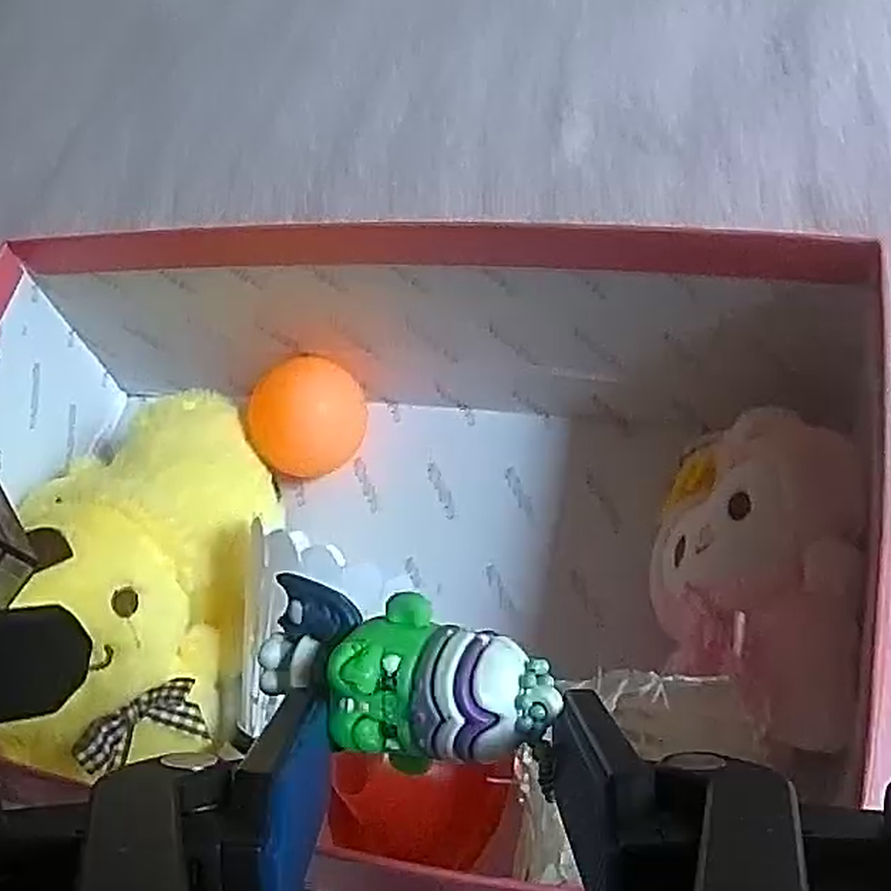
Q: Which direction, right or left in the image, do you nudge the orange ball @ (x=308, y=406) to move it farther from the yellow plush?
A: right
Q: If a line-scan sensor read this frame column by column starting from the left edge, which would it capture first, the yellow plush or the orange ball?
A: the yellow plush
